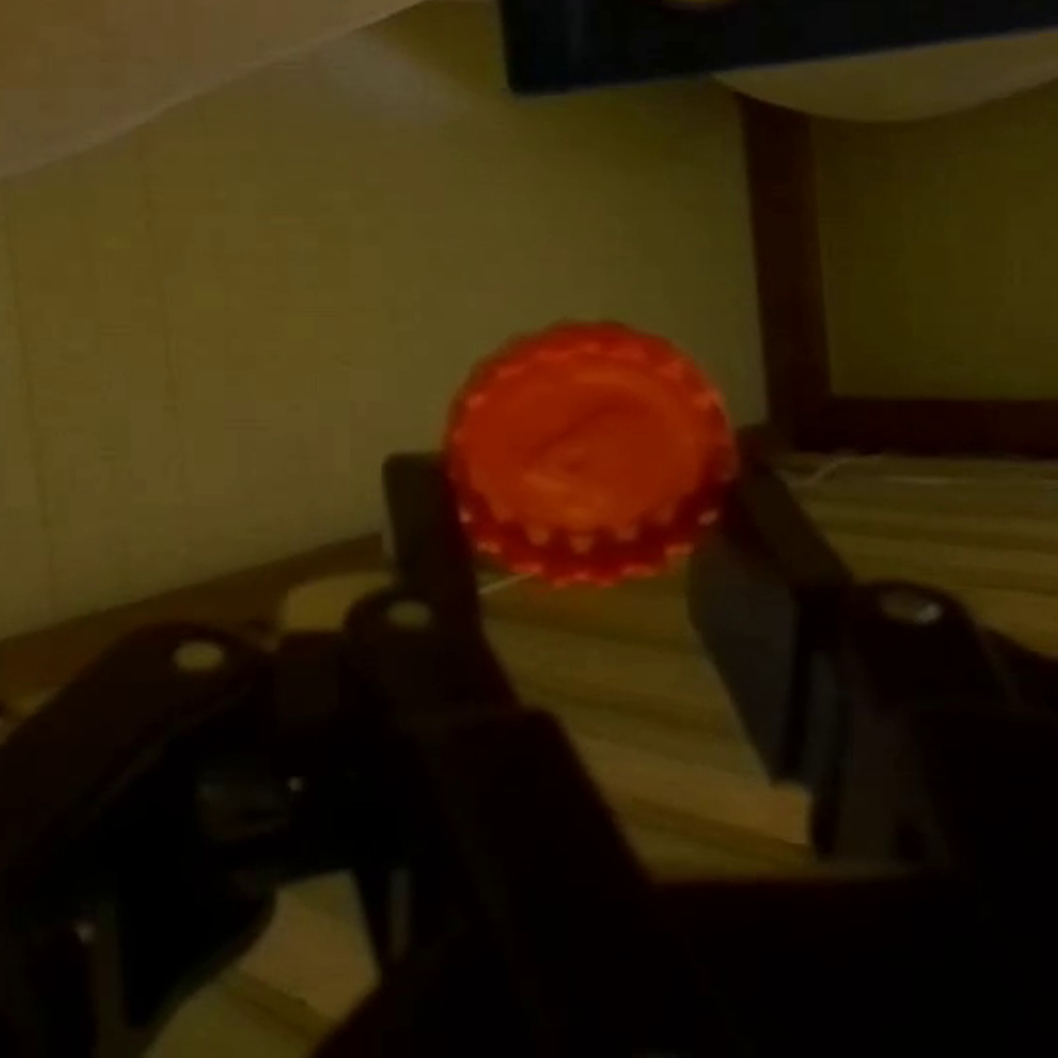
### For a 6 centimeters opening, is the orange chip at pixel (591, 450) narrow enough? (Y/N)
Y

